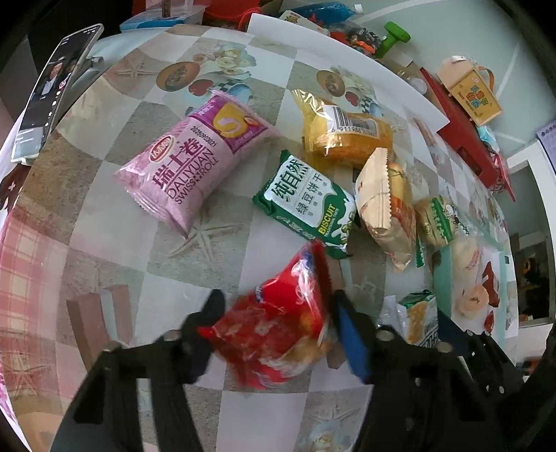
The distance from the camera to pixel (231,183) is 15 cm.
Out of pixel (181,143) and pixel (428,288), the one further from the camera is pixel (428,288).
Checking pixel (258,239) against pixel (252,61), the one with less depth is pixel (258,239).
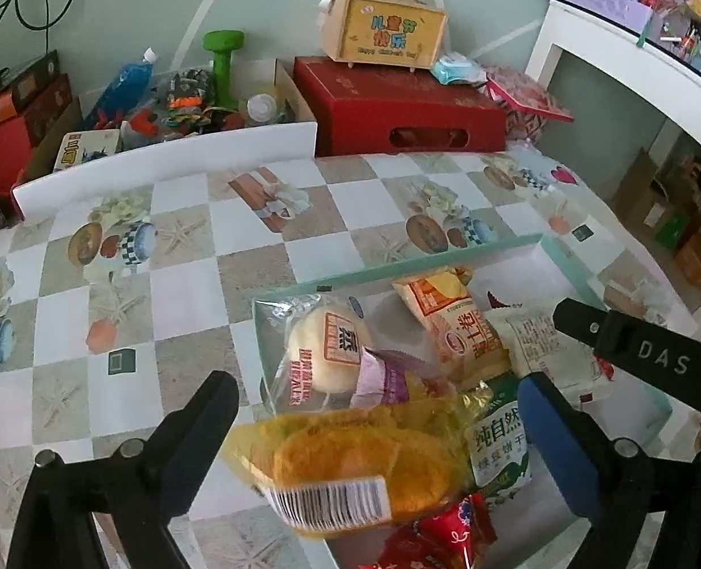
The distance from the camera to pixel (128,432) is 19 cm.
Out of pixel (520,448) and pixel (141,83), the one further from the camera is pixel (141,83).
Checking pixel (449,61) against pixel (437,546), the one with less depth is pixel (437,546).
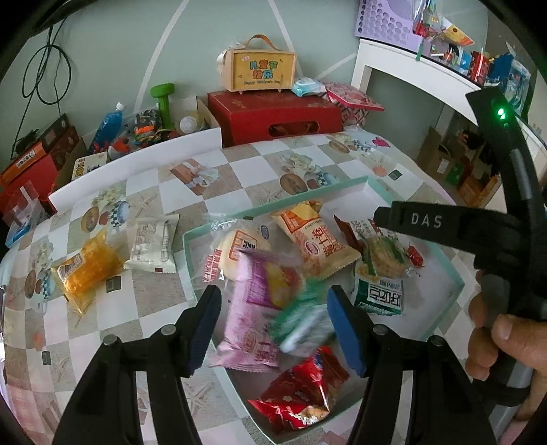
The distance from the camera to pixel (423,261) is 25 cm.
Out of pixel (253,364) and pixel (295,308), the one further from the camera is pixel (295,308).
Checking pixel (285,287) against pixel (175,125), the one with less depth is pixel (285,287).
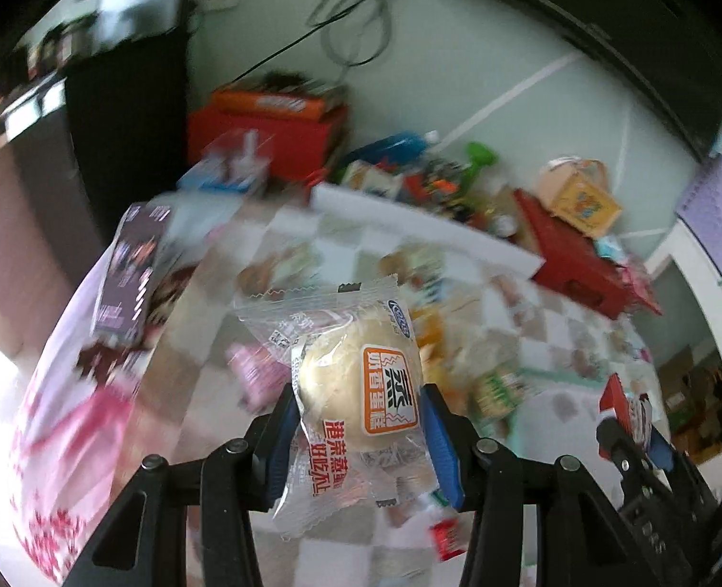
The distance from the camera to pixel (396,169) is 60 cm.
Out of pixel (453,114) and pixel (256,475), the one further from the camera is pixel (453,114).
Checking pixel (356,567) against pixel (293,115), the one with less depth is pixel (356,567).
